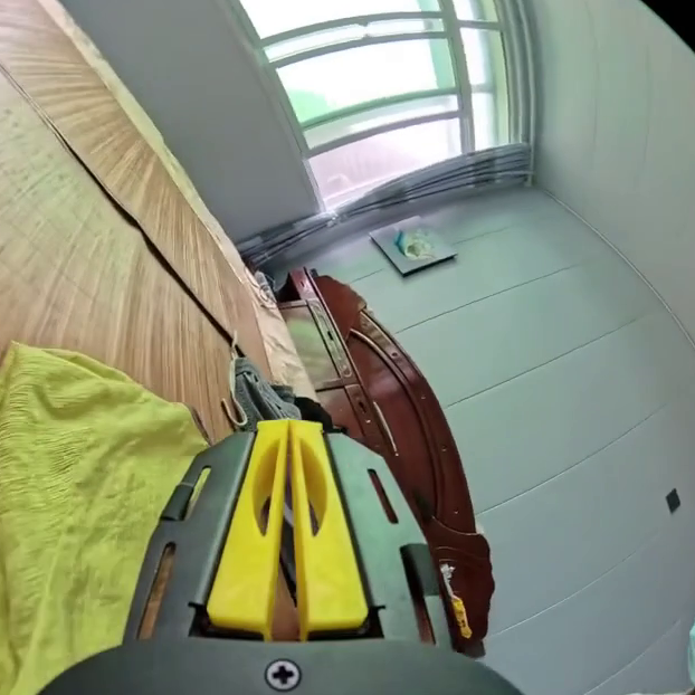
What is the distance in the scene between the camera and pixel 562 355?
77.15 inches

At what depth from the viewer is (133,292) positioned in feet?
1.53

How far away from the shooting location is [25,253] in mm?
235

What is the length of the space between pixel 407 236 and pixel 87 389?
2908mm

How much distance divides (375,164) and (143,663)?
10.701ft

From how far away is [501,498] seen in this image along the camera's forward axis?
5.003 ft

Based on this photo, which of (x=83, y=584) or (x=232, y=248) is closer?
(x=83, y=584)

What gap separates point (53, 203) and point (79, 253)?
0.10m

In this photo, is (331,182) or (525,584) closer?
(525,584)

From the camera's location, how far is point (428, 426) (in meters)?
1.74

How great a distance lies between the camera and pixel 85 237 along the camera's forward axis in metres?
0.38

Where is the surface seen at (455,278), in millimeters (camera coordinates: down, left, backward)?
(-559, -849, -2474)

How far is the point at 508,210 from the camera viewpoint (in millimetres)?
2899

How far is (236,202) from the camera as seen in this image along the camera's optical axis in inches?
91.38

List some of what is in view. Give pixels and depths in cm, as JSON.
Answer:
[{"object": "yellow t-shirt", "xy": [44, 510], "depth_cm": 13.7}]

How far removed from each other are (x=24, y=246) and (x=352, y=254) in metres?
2.72

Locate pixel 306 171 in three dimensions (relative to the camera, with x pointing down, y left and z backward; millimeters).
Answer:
(-1451, 265, -2434)

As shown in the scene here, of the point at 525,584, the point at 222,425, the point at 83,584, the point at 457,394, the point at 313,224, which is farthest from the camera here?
the point at 313,224
